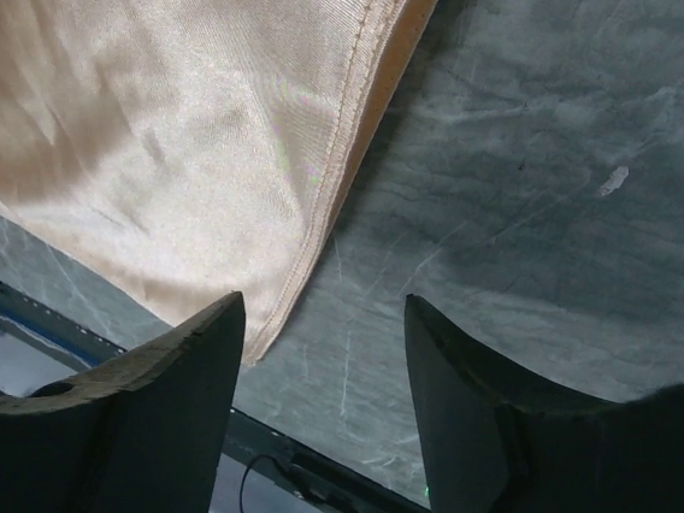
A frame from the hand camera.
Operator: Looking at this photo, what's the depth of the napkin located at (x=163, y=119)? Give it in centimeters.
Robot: 16.3 centimeters.
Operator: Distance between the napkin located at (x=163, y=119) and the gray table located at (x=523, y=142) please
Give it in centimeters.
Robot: 11.8 centimeters.
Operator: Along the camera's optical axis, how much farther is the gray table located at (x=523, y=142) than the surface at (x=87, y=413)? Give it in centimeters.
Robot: 5.4 centimeters.
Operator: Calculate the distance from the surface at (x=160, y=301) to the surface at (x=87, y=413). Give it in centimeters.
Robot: 21.8 centimeters.
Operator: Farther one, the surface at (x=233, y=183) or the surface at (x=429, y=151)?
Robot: The surface at (x=233, y=183).
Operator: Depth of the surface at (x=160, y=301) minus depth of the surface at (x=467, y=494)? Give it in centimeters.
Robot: 18.8 centimeters.
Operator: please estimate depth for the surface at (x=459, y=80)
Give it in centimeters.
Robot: 11.1 centimeters.
